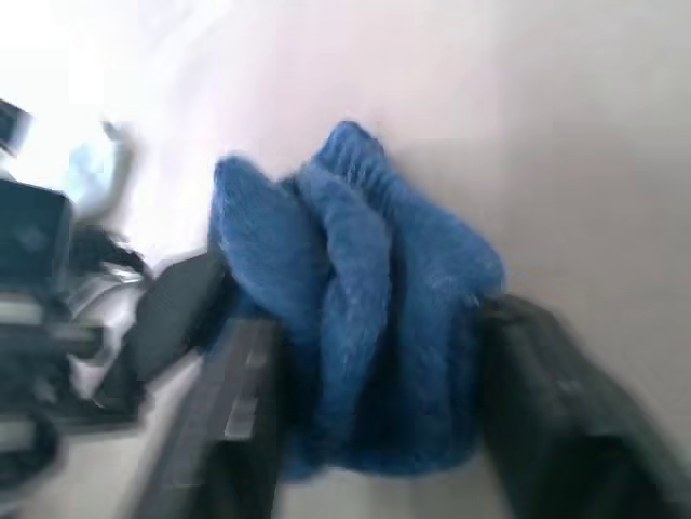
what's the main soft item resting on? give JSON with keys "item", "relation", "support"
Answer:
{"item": "blue fabric", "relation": "on", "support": "pale surface"}
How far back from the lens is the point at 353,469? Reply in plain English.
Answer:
The camera is 7.9 centimeters from the point at 353,469.
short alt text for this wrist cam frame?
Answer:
Bunched blue fabric between dark gripper fingers
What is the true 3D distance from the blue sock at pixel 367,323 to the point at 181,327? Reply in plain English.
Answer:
It comes to 6.9 centimeters.
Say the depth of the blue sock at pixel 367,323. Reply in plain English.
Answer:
Roughly 7.3 centimeters.
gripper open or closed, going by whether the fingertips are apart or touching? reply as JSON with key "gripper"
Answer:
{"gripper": "open"}
